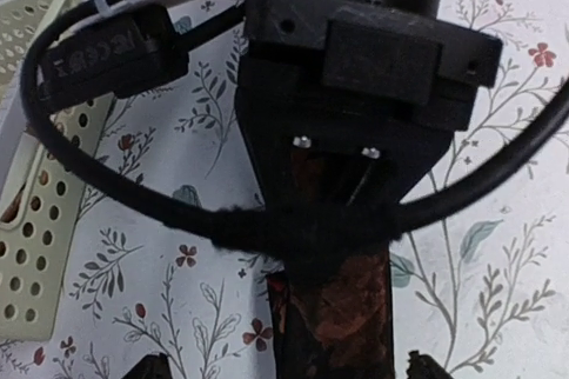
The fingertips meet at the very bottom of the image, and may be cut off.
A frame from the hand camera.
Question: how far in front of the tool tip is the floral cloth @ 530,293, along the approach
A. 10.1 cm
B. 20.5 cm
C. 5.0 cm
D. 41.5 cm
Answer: C

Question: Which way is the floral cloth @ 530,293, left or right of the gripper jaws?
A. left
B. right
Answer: B

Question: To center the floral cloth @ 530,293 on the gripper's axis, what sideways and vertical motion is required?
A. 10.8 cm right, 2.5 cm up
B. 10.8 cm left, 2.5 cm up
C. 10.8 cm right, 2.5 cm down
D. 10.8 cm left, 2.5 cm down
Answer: C

